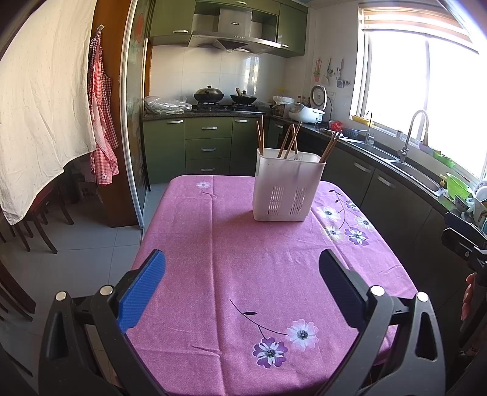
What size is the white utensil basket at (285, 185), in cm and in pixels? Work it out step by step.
Actual size ≈ 16.2 cm
Opposite edges: (285, 221), (291, 151)
Apparent size = √((291 − 285)² + (221 − 151)²) = 70 px
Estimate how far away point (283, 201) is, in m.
0.407
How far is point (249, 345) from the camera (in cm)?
19.9
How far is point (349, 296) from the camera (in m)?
0.070
